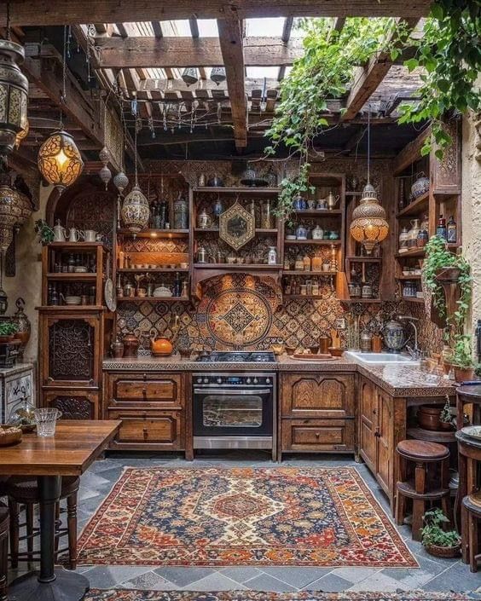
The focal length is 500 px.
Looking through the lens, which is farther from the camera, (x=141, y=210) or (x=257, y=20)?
(x=141, y=210)

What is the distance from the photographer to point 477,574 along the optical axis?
2939mm

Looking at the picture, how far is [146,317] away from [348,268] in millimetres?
2388

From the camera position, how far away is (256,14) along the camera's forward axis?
2373 mm

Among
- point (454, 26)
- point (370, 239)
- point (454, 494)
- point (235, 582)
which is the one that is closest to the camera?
point (454, 26)

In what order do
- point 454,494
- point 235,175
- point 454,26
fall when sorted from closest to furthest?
point 454,26
point 454,494
point 235,175

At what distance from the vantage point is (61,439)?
269 cm

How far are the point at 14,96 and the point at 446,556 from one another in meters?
3.49

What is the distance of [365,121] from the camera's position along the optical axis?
4.50m

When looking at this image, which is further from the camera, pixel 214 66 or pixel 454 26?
pixel 214 66

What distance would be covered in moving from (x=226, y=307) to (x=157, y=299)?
83 cm

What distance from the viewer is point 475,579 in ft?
9.46

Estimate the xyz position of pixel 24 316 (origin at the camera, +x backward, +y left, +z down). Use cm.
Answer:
(-512, 224, 17)

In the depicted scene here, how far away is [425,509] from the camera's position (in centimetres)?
349

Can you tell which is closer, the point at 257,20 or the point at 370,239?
the point at 257,20

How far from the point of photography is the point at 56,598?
2.54 meters

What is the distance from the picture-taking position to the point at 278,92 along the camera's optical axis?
4145 mm

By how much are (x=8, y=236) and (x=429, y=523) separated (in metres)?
4.05

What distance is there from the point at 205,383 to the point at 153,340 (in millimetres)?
963

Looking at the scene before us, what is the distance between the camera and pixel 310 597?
2.69 meters

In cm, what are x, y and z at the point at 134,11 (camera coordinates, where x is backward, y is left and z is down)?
(-235, 50, -137)

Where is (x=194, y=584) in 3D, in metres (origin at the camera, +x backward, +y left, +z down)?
(-2.84, 0.27, 1.63)

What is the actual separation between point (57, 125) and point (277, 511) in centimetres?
344
